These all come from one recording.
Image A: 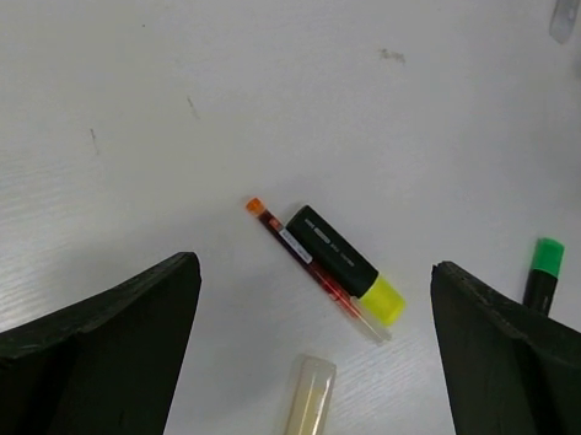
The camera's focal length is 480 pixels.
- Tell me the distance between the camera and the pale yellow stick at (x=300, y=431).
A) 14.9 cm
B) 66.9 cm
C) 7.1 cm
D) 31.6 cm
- D) 31.6 cm
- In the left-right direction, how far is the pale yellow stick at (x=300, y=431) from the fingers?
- 1.5 cm left
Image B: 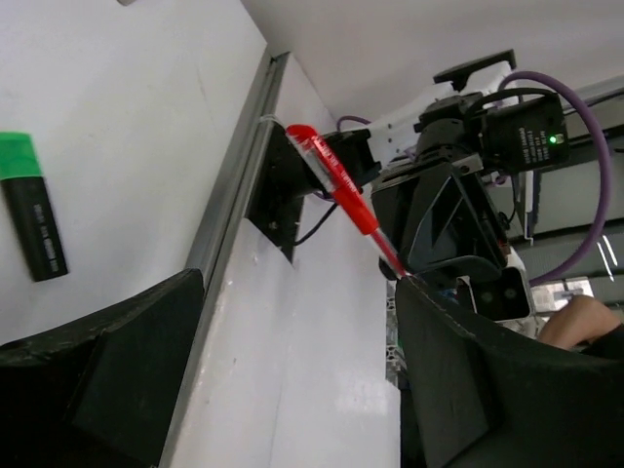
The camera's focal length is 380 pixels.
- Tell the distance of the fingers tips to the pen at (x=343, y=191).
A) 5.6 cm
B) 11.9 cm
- A) 5.6 cm
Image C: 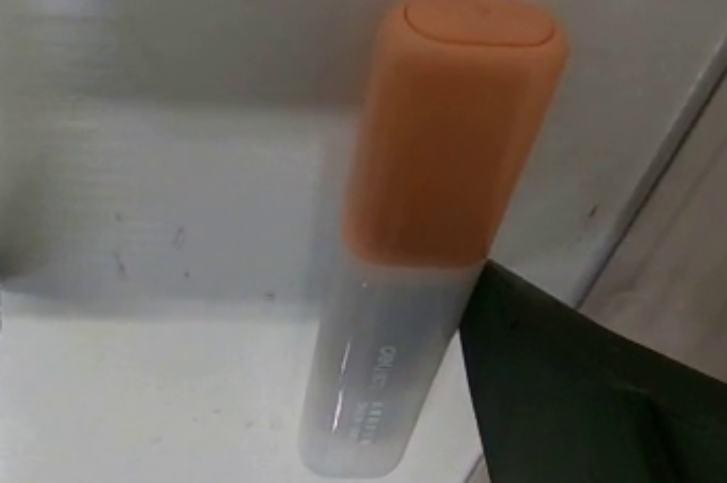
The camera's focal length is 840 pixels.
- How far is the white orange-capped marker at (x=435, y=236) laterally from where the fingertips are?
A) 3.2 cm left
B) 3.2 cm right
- B) 3.2 cm right
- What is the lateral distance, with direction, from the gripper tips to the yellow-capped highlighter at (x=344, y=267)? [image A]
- 1.4 cm right
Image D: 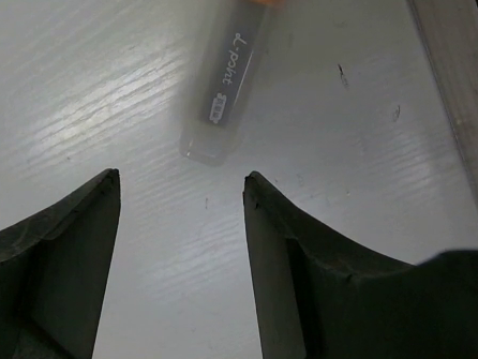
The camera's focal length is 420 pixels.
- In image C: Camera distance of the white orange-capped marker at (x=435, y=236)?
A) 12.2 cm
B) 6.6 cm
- A) 12.2 cm
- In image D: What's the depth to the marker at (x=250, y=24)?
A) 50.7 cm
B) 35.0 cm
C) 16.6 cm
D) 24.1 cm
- C) 16.6 cm
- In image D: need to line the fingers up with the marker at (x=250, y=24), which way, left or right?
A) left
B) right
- B) right
